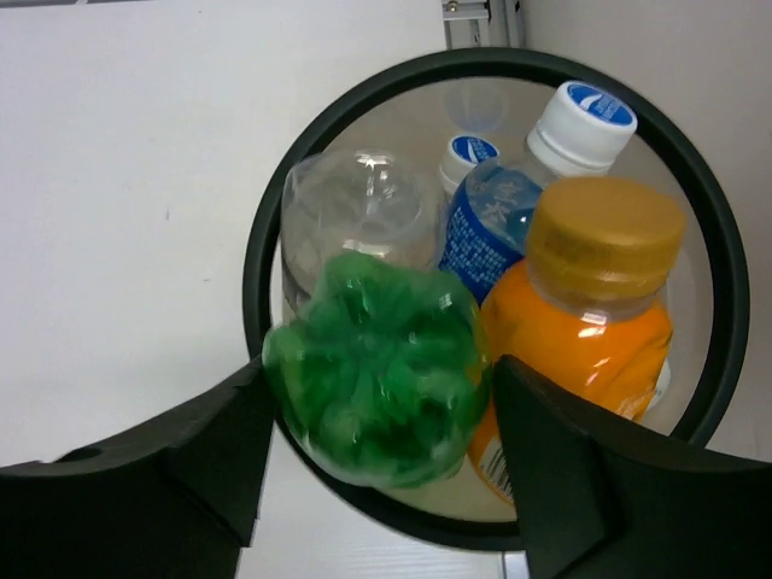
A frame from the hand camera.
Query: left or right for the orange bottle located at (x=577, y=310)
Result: Hmm, right.
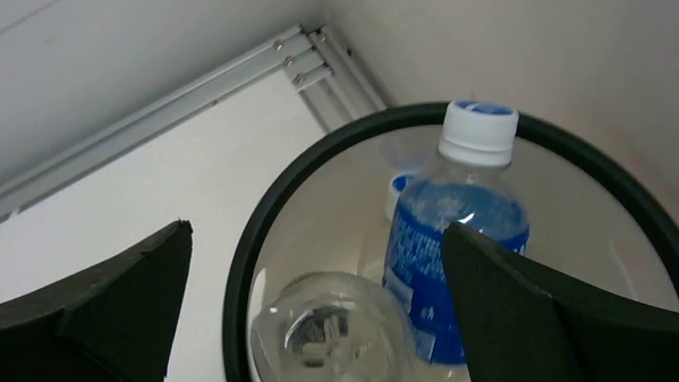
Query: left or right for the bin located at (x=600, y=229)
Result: Hmm, right.
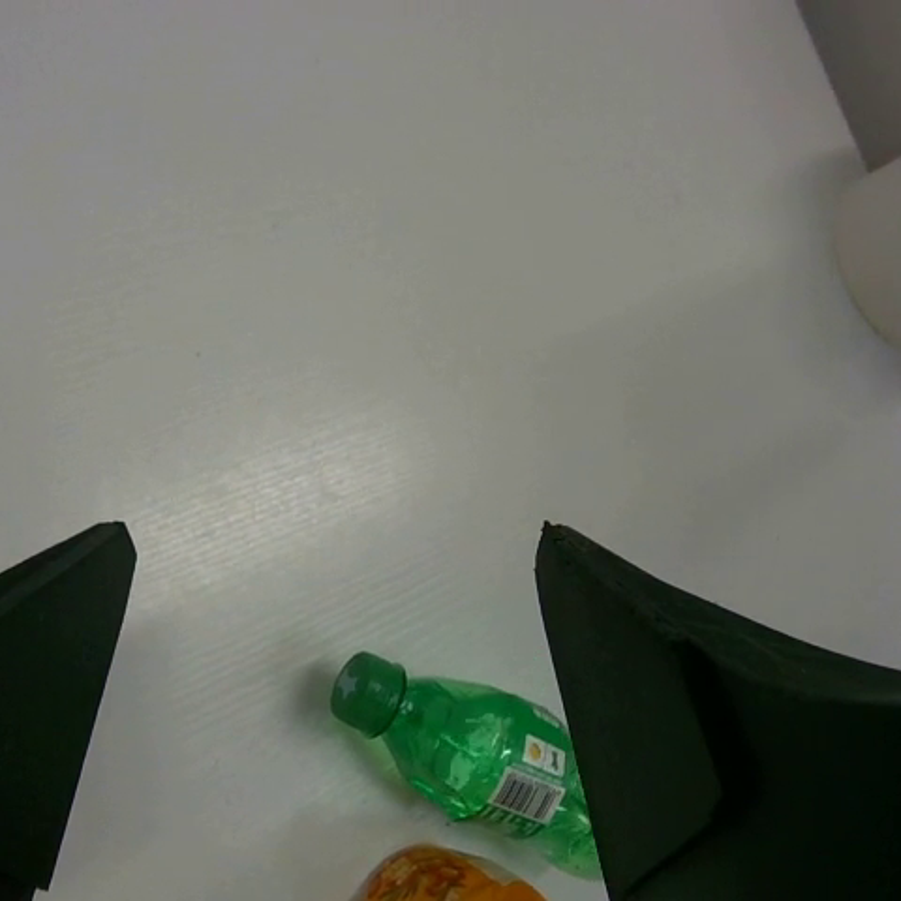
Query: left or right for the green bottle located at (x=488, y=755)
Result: Hmm, right.
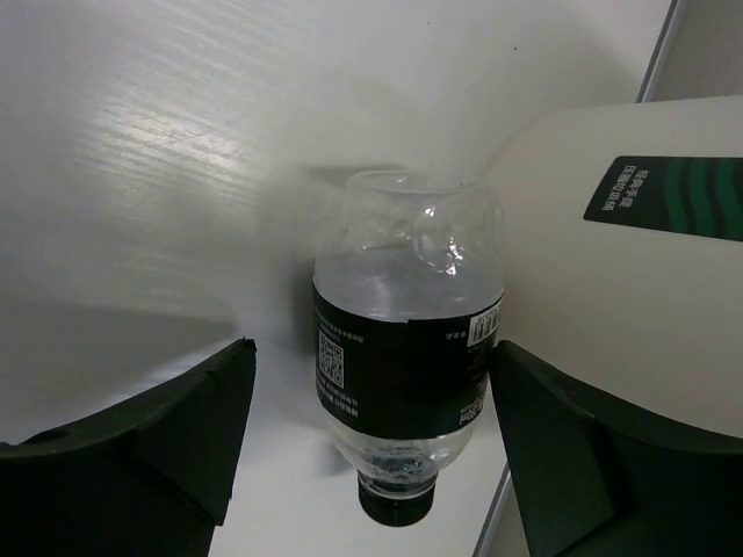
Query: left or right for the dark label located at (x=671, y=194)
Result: Hmm, right.
